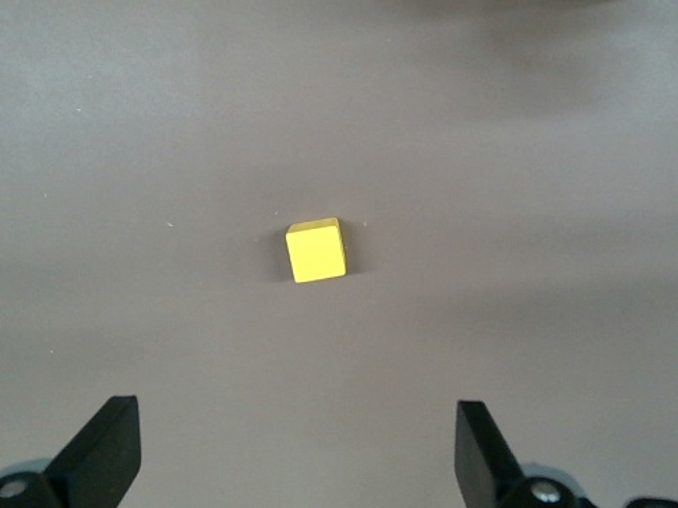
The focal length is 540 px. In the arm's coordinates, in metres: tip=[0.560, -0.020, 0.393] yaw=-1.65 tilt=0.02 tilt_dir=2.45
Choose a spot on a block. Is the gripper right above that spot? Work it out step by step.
Block: at (315, 250)
Spot straight below the gripper: (328, 231)
Offset right in the image ≈ -0.012 m
Offset up in the image ≈ -0.018 m
Image right, in the arm's axes = (cos(yaw), sin(yaw)) = (cos(-1.65), sin(-1.65)) = (-0.079, -0.997)
Image up, in the arm's axes = (-sin(yaw), cos(yaw)) = (0.997, -0.079)
Move = offset right * image right + offset up * image up = -0.012 * (-0.079, -0.997) + (-0.018) * (0.997, -0.079) = (-0.017, 0.013) m
Target = tip + move = (0.560, -0.020) + (-0.017, 0.013) = (0.543, -0.007) m
Distance to move = sqrt((-0.017)^2 + 0.013^2) = 0.021 m
Lined up (within 0.02 m)? 0.021 >= 0.02, so no
